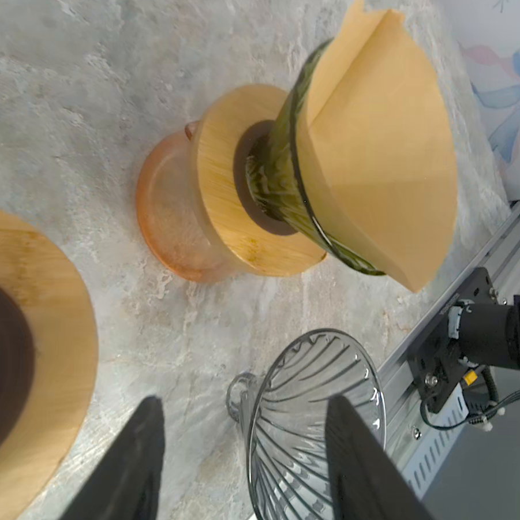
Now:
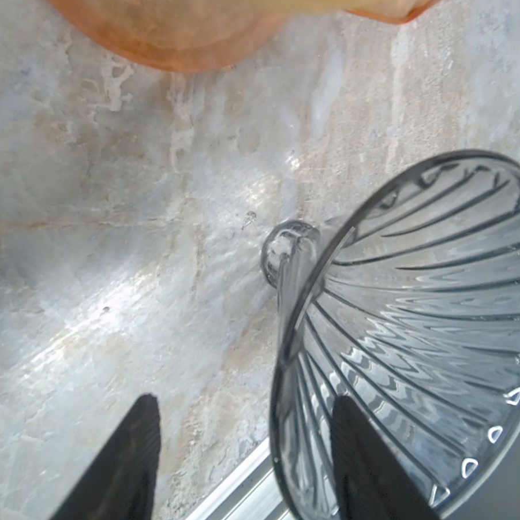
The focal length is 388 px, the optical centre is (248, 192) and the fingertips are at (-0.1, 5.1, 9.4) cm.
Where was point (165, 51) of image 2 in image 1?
[188, 269]
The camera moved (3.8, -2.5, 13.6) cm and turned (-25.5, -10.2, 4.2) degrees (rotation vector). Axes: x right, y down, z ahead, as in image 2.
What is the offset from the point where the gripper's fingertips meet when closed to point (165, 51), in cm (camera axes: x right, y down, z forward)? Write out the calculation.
Match in image 1: (188, 269)
Lens distortion: small
With the camera's turn undone = (188, 269) rotated by (25.5, 10.2, -4.2) degrees = (258, 95)
Parallax in x = 258 - 165 = 93 px
Pixels from centre = 258 - 248 = 10 px
Depth = (focal length * move right - pixels from centre * move ahead) / parallax = (388 * 3.8 - 10 * 13.6) / 93 = (1474.4 - 136) / 93 = 1338.4 / 93 = 14.4 cm
Right of the camera ≈ -3.1 cm
Down from the camera ≈ -4.9 cm
From the fingertips = (right, down, depth) - fingertips = (-3.1, -4.9, 14.4) - (-0.1, 5.1, 9.4) = (-3.0, -10.0, 5.0) cm
Between the fingers? no
